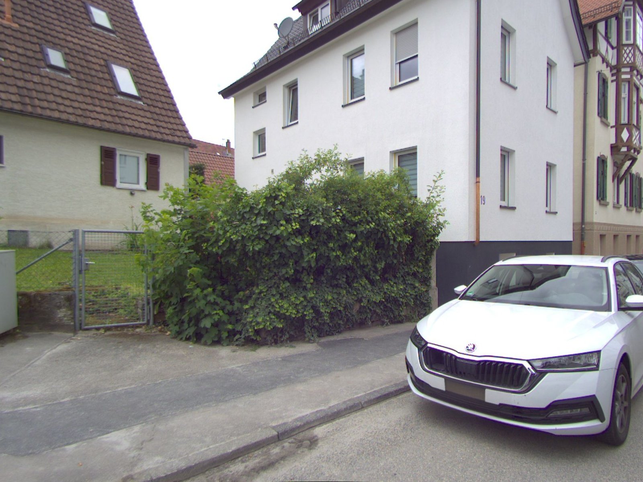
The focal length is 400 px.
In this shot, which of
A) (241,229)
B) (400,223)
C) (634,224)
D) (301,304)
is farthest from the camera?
(634,224)

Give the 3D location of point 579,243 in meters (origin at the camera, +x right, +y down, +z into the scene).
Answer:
(10.30, 0.09, 15.71)

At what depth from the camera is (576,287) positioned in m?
4.58

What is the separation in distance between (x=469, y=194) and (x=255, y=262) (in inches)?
213

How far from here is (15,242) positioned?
10188 mm

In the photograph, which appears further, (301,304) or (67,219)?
(67,219)

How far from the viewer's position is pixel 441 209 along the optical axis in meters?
9.16

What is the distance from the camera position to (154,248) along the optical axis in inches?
223

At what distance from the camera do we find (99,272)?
833 cm

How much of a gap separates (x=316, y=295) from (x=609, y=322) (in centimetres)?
379

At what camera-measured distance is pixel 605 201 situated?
17.1 metres

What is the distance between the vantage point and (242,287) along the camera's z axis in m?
6.16

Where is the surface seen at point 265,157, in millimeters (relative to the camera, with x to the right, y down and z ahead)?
(-2057, -2942, 14583)

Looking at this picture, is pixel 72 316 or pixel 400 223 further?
pixel 400 223

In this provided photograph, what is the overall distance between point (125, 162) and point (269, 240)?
9.20 meters

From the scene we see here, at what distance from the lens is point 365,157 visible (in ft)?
35.7

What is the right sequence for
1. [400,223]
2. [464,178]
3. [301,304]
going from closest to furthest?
[301,304], [400,223], [464,178]

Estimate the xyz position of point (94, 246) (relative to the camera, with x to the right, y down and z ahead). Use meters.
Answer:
(-6.65, 0.15, 11.65)

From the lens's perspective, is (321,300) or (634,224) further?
(634,224)

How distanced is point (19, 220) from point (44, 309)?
6179 millimetres

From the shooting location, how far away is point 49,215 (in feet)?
35.7

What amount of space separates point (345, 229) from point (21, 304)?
4.80m

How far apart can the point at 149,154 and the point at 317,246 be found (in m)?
9.16
